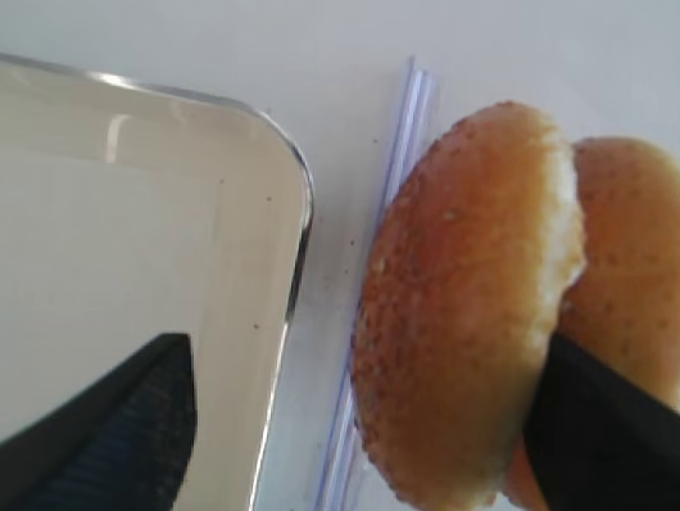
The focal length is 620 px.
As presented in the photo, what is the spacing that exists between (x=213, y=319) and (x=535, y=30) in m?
0.141

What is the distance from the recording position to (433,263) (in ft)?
0.367

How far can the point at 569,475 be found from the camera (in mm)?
101

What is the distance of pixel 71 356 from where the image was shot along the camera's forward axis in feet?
0.709

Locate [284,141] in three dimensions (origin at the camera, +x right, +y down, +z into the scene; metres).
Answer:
(-0.018, -0.037, 0.204)

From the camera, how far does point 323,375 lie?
21.7cm

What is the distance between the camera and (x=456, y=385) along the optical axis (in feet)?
0.348

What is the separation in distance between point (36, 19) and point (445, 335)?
0.559ft

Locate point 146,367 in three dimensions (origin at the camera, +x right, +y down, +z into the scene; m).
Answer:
(-0.031, 0.018, 0.103)

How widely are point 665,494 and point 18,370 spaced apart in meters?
0.206

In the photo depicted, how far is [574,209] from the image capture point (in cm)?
10.6

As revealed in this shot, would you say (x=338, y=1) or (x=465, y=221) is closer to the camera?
(x=465, y=221)

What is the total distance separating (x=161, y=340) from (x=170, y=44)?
0.391 ft

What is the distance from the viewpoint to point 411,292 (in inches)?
4.55

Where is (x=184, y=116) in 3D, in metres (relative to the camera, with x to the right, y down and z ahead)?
(-0.050, -0.045, 0.203)

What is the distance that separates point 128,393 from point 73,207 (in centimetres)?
13.2

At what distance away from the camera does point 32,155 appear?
0.676 feet

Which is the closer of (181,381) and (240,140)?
(181,381)

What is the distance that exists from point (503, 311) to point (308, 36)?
5.15 inches

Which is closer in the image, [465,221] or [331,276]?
[465,221]

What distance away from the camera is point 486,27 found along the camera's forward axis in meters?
0.197
